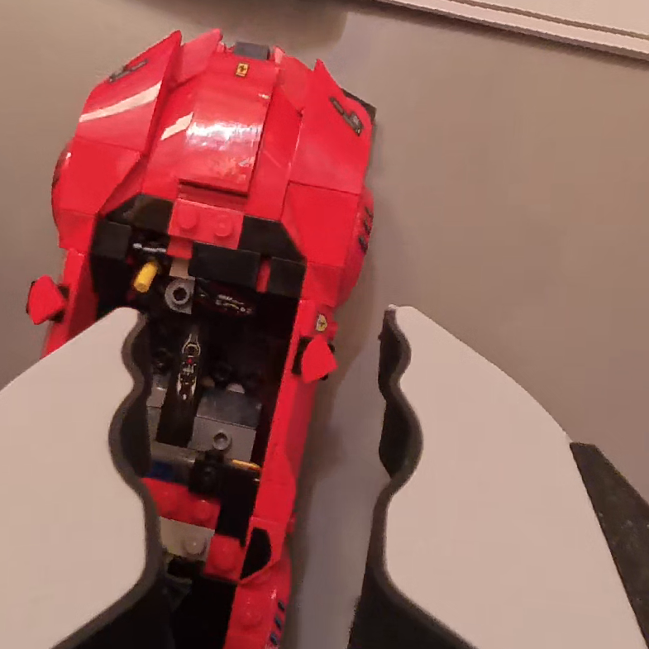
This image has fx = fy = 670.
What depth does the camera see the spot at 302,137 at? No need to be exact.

15 centimetres

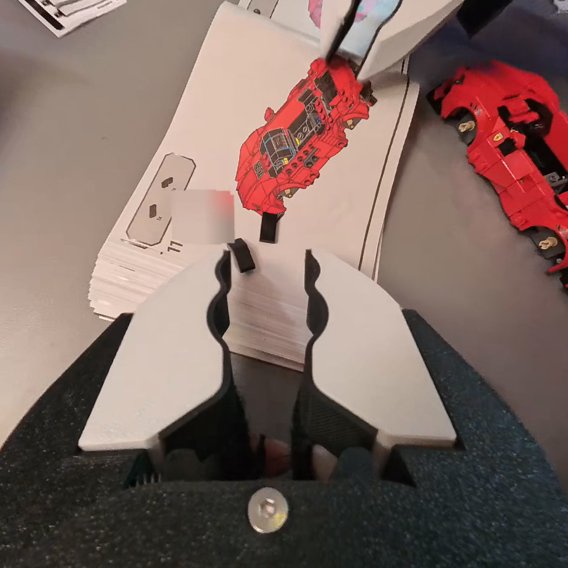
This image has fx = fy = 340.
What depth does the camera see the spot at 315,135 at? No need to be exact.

19 centimetres

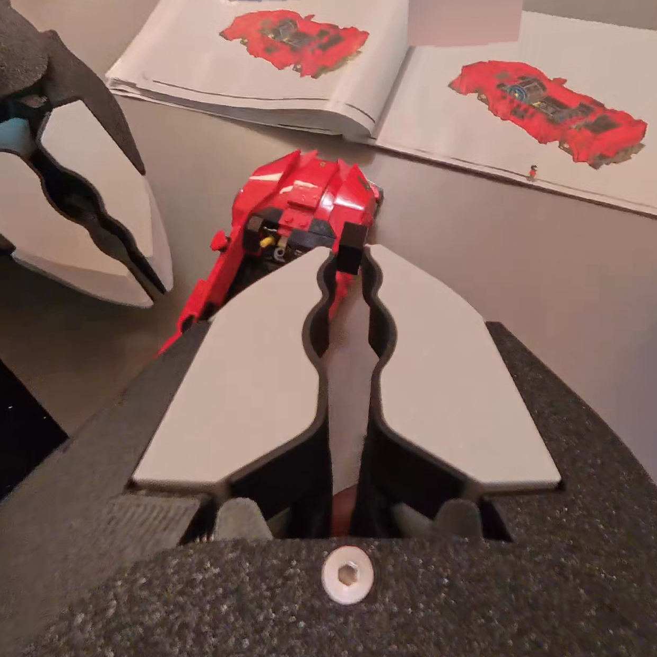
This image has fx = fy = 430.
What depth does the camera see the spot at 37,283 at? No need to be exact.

26 centimetres

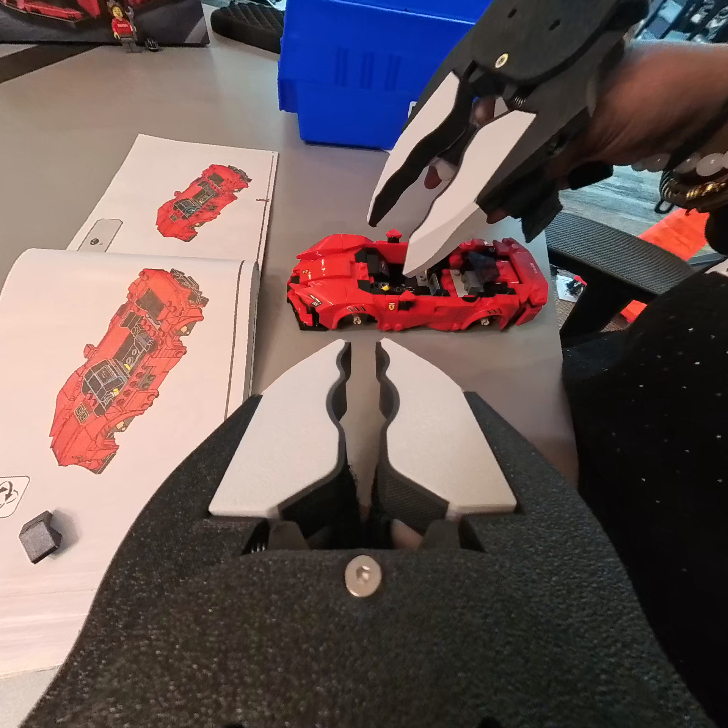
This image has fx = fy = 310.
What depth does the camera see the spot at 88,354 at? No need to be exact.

16 centimetres

